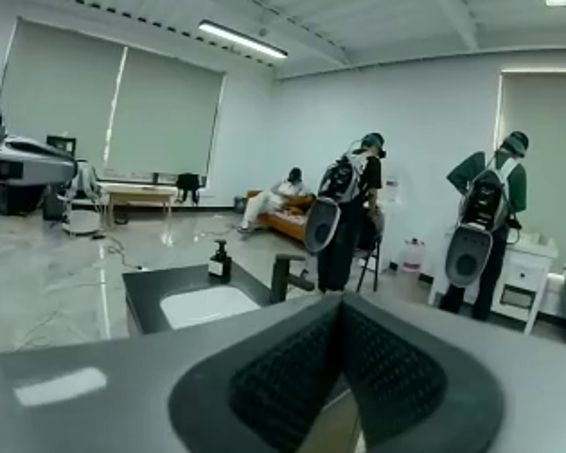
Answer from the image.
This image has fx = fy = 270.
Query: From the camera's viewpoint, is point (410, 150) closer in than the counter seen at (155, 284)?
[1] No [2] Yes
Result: 1
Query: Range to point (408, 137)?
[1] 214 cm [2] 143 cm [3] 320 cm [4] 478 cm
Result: 3
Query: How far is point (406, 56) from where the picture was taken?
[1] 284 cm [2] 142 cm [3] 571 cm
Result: 1
